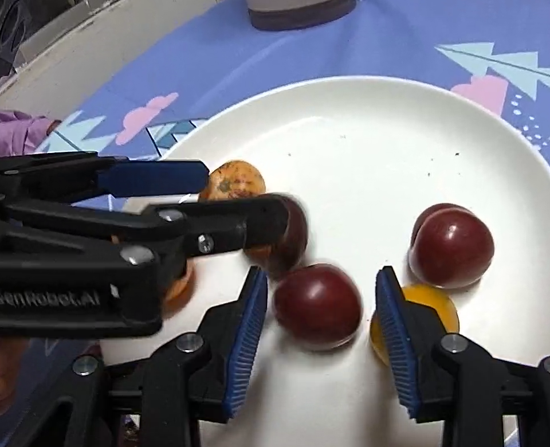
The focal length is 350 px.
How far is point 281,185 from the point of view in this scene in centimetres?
22.9

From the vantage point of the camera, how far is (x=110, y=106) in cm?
38.9

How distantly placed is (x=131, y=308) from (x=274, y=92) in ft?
0.690

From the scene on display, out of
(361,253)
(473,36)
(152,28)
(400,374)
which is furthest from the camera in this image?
(152,28)

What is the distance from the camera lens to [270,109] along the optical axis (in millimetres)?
249

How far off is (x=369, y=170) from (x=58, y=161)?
181mm

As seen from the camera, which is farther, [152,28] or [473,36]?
[152,28]

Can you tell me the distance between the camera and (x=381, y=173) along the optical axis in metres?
0.212

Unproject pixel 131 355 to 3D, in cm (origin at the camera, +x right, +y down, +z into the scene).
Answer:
(-7.6, 6.9, 16.4)

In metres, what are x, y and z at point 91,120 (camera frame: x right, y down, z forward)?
(-0.232, -0.121, 0.381)

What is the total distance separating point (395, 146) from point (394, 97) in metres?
0.037

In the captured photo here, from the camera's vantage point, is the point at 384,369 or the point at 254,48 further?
the point at 254,48

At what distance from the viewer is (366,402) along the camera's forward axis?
0.139m

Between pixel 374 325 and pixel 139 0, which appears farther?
pixel 139 0

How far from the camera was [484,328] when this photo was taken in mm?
139

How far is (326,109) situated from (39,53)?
128.4 centimetres

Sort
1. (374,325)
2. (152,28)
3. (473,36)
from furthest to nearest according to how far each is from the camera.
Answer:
(152,28) > (473,36) > (374,325)

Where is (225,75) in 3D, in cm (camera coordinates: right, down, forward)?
(-5.8, -16.2, 36.4)

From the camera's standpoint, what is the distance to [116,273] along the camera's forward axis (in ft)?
0.227

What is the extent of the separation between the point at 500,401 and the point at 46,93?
1378mm

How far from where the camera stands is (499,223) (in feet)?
0.537

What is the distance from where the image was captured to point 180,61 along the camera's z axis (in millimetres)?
422

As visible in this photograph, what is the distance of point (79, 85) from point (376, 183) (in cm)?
128.2
